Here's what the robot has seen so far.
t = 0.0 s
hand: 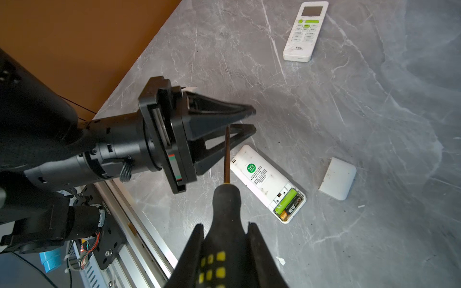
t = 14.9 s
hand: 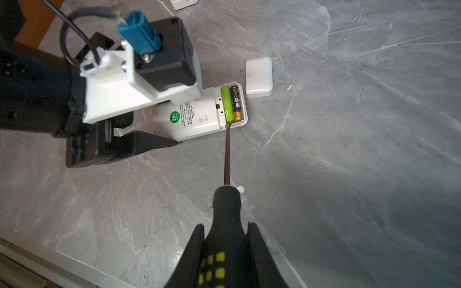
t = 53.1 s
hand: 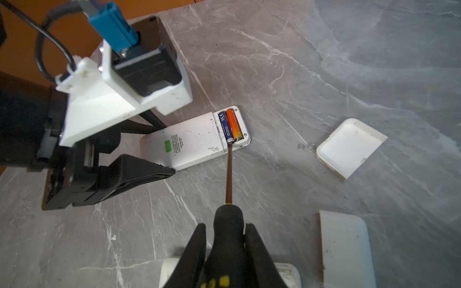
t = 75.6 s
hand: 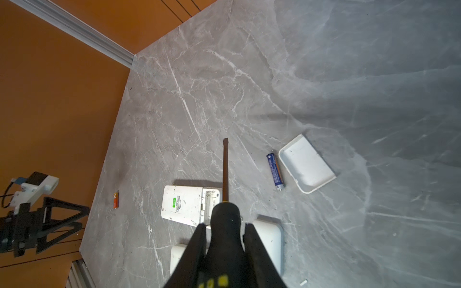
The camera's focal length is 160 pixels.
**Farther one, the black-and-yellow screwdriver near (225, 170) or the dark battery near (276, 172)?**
the dark battery

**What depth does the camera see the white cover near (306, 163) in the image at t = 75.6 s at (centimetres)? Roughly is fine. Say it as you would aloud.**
nineteen centimetres

